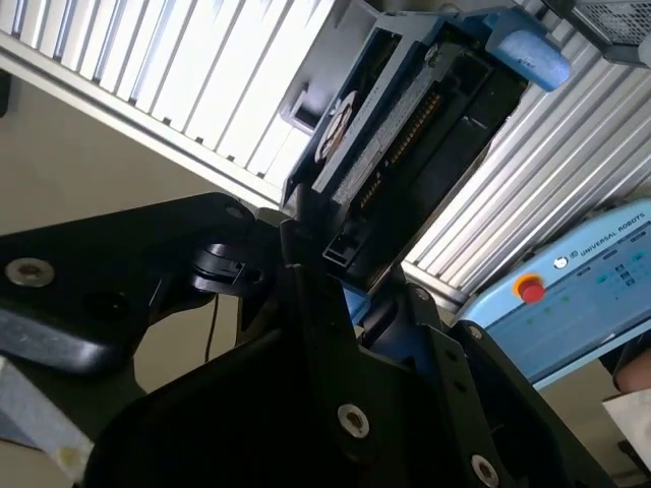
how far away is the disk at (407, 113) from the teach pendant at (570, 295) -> 53.7 centimeters
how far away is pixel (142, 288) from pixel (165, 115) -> 42.6 centimeters
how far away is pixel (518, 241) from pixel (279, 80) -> 36.6 centimeters
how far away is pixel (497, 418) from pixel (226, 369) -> 6.7 centimeters
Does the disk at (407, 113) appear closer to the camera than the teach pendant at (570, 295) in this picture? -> Yes
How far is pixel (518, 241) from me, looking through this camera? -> 53.2 centimeters
